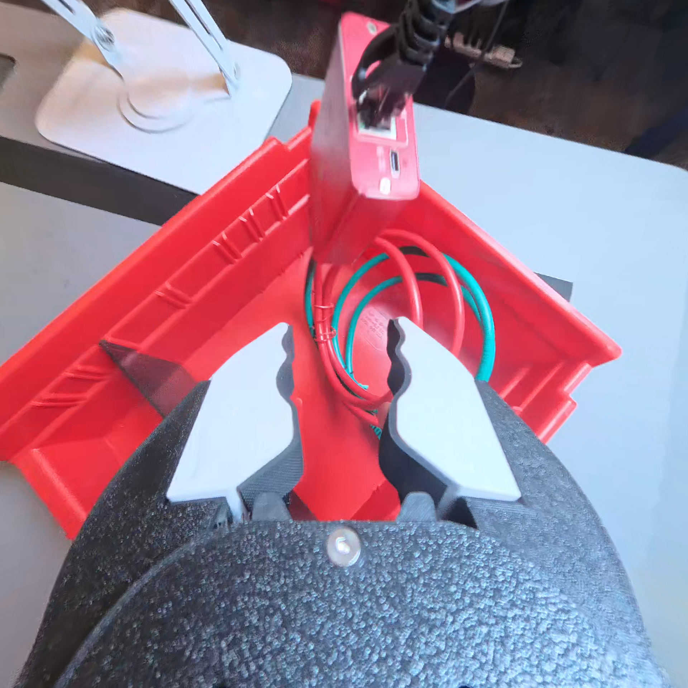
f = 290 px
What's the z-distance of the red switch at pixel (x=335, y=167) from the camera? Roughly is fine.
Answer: 4 in
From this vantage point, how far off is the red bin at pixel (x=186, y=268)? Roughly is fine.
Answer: 7 in
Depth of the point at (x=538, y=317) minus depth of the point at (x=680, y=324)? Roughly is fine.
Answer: -3 in
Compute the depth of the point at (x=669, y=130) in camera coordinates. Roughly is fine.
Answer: 11 in
